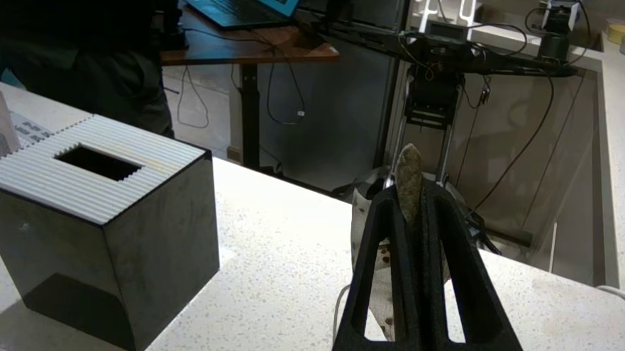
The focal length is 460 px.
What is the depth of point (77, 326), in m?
0.428
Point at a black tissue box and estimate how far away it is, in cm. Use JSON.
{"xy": [96, 234], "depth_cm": 33.8}
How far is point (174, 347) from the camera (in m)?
0.432
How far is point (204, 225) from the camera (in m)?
0.459
